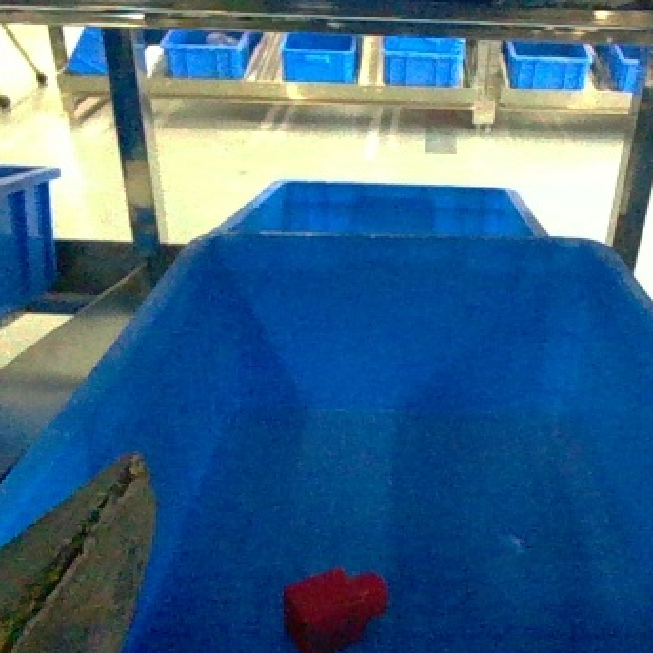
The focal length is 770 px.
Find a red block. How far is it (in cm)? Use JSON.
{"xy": [334, 606], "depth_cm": 42.3}
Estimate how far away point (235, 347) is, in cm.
62.9
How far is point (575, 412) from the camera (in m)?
0.639
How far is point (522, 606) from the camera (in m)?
0.480
